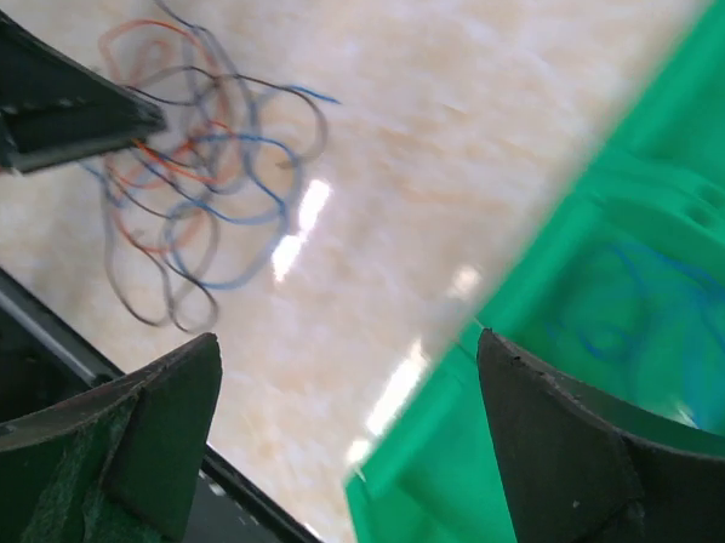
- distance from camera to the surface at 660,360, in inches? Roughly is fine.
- 11 in
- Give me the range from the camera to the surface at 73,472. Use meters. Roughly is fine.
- 0.07 m
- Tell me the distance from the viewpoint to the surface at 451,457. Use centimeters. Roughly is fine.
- 31 cm
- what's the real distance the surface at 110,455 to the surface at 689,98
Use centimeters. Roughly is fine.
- 29 cm
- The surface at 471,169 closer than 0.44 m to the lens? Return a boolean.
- true
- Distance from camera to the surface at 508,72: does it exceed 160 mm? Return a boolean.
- true
